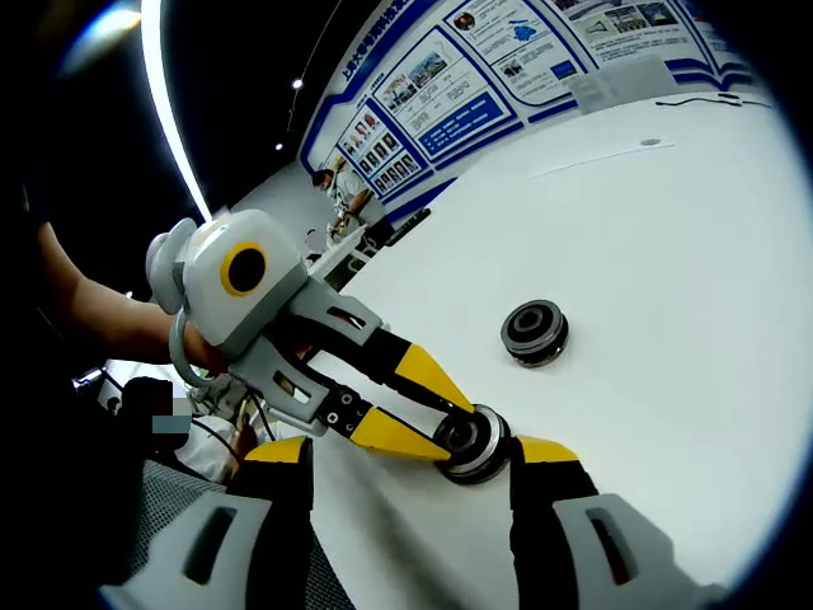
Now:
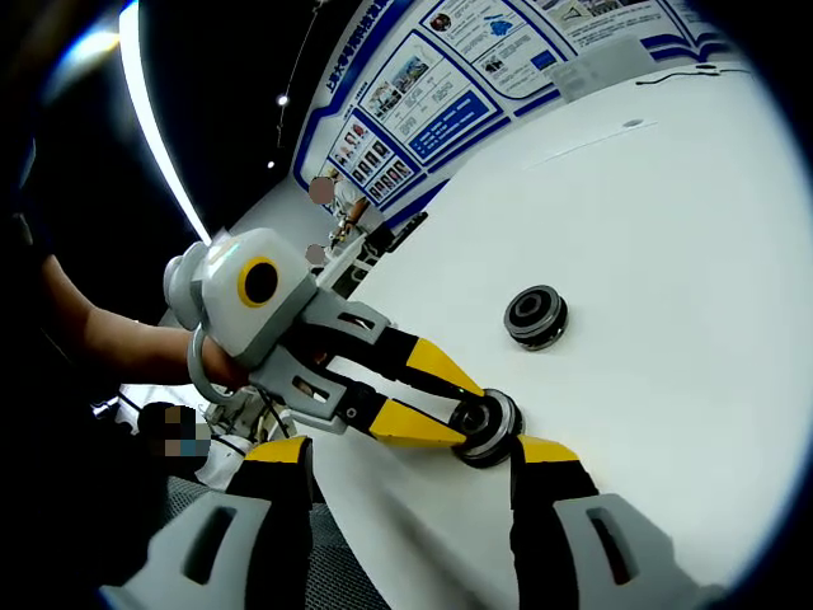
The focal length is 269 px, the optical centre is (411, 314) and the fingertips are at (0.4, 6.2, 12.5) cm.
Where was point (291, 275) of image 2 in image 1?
[280, 263]
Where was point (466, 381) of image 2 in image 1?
[456, 395]
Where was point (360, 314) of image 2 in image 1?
[351, 311]
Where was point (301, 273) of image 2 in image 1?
[291, 263]
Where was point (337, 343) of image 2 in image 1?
[324, 338]
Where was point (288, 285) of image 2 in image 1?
[276, 274]
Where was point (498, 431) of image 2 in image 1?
[486, 450]
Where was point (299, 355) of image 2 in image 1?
[282, 348]
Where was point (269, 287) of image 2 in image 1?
[255, 275]
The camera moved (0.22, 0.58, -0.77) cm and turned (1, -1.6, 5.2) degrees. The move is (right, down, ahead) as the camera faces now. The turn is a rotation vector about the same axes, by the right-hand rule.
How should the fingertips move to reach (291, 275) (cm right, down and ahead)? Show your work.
In image 1: (280, 263)
Lens distortion: small
Corrected for the turn = (280, 263) rotated by (-1, 1.6, -5.2) degrees = (286, 280)
Parallax in x = 286 - 291 = -5 px, too small to triangulate
Estimated depth ≈ 14.5 cm
Right of the camera ≈ -7.0 cm
Down from the camera ≈ -2.3 cm
From the fingertips = (right, down, depth) - fingertips = (-7.0, -2.3, 14.5) - (0.4, 6.2, 12.5) = (-7.4, -8.5, 2.0) cm
Between the fingers? no
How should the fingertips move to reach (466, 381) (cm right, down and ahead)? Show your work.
In image 1: (456, 395)
Lens distortion: small
Corrected for the turn = (456, 395) rotated by (-1, 1.6, -5.2) degrees = (471, 396)
Parallax in y = 396 - 381 = 15 px
Pixels from centre = 396 - 314 = 82 px
Depth = (focal length · move down - pixels from centre · move ahead) / parallax = (269 · 0.58 - 82 · (-0.77)) / 15 = (156.02 - (-63.14)) / 15 = 219.16 / 15 = 14.6 cm
Right of the camera ≈ 3.1 cm
Down from the camera ≈ 3.8 cm
From the fingertips = (right, down, depth) - fingertips = (3.1, 3.8, 14.6) - (0.4, 6.2, 12.5) = (2.7, -2.4, 2.1) cm
Between the fingers? no
